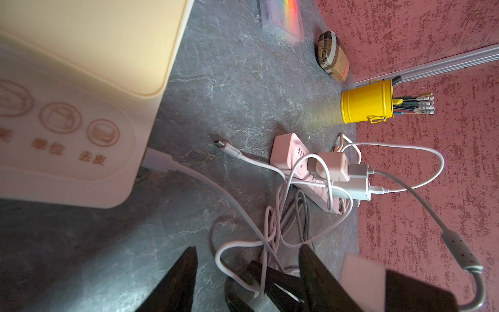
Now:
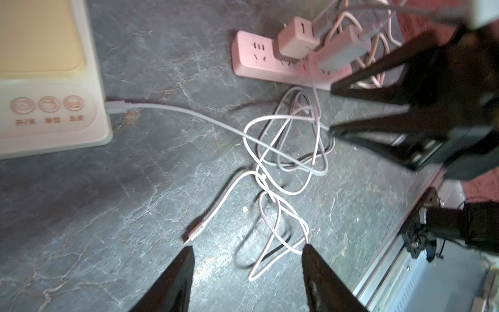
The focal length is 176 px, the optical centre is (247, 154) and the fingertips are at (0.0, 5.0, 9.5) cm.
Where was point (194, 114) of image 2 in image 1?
[224, 194]
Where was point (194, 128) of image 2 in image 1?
[217, 211]
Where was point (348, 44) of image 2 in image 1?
[361, 189]
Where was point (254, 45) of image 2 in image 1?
[298, 150]
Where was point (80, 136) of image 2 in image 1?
[83, 193]
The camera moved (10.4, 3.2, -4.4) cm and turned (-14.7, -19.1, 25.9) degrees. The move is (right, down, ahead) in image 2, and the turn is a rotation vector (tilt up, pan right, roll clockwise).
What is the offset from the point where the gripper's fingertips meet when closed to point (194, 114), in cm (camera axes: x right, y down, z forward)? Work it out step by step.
In image 1: (224, 194)
Lens distortion: small
Corrected for the turn = (224, 194) rotated by (14.7, 19.1, -25.9) degrees = (291, 142)
Disparity in x = 291 - 194 = 97 px
Pixels from centre = 291 - 247 = 44 px
Depth = (focal length * move right - pixels from centre * move ahead) / disparity = (176 * 10.4 - 44 * (-4.4)) / 97 = (1830.4 - (-193.6)) / 97 = 2024 / 97 = 20.9 cm
Right of the camera: about -6.3 cm
Down from the camera: about -4.5 cm
From the fingertips = (right, down, depth) - fingertips = (-6.3, -4.5, 20.9) - (0.0, 5.0, 9.5) = (-6.3, -9.5, 11.4) cm
If I closed now, would that point be between the fingertips? no
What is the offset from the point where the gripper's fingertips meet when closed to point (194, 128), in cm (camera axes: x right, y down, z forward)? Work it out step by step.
In image 1: (217, 211)
Lens distortion: small
Corrected for the turn = (217, 211) rotated by (14.7, 19.1, -25.9) degrees = (292, 160)
Disparity in x = 292 - 194 = 98 px
Pixels from centre = 292 - 247 = 45 px
Depth = (focal length * move right - pixels from centre * move ahead) / disparity = (176 * 10.4 - 45 * (-4.4)) / 98 = (1830.4 - (-198)) / 98 = 2028.4 / 98 = 20.7 cm
Right of the camera: about -6.2 cm
Down from the camera: about -2.9 cm
From the fingertips = (right, down, depth) - fingertips = (-6.2, -2.9, 20.7) - (0.0, 5.0, 9.5) = (-6.2, -7.9, 11.2) cm
If I closed now, would that point be between the fingertips? no
